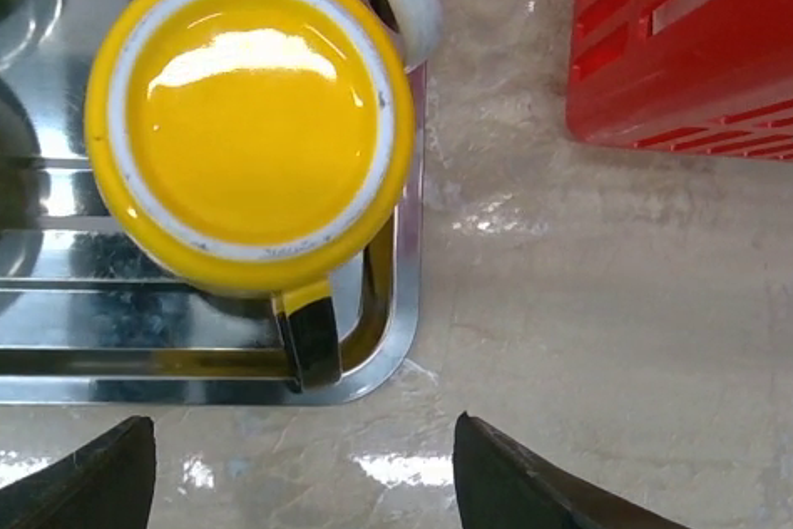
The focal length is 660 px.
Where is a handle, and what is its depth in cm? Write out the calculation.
Position in the image: (305, 317)
Opposite edges: (283, 342), (337, 330)
Size in pixels = sqrt((337 - 283)^2 + (342 - 330)^2) = 55 px
Real size ≈ 1.6 cm
Depth = focal length * real size / size in pixels = 660 * 1.6 / 55 = 19.2 cm
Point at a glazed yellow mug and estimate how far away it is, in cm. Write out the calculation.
Position in the image: (250, 116)
Opposite edges: (124, 12), (373, 234)
Size in pixels = sqrt((373 - 124)^2 + (234 - 12)^2) = 334 px
Real size ≈ 7.9 cm
Depth = focal length * real size / size in pixels = 660 * 7.9 / 334 = 15.6 cm
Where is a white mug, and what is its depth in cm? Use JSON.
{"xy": [420, 4], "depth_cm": 18.3}
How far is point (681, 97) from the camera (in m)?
0.17
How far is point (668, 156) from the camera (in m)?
0.26
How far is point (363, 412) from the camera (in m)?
0.26
